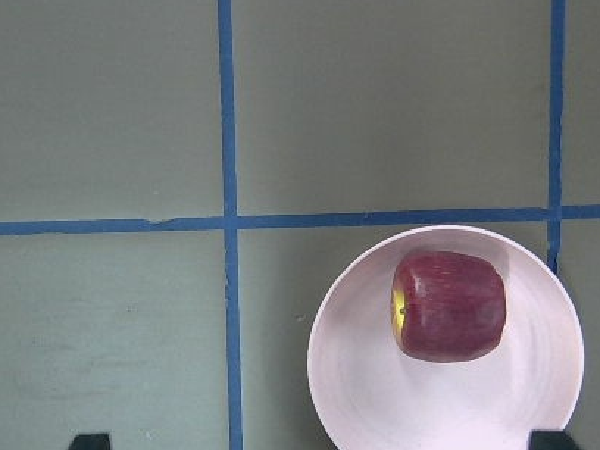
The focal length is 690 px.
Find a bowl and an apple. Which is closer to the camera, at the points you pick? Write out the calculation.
Bowl: at (434, 428), depth ≈ 51.5 cm
Apple: at (447, 296), depth ≈ 43.4 cm
Comparison: 43.4 < 51.5
Closer: apple
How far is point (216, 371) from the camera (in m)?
0.518
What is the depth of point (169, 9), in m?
0.494
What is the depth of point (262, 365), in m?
0.518
